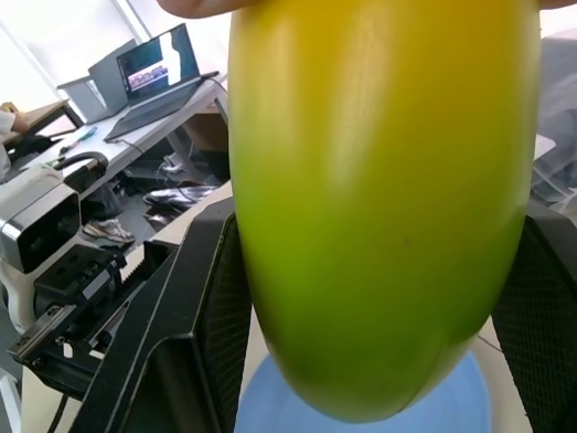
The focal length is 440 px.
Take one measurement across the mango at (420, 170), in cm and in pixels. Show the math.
Real size ≈ 4.5 cm
Endpoints: (232, 170), (531, 170)
Apparent size = 531 - 232 = 299 px
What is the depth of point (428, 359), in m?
0.069
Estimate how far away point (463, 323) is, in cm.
6.7
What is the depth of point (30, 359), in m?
0.237
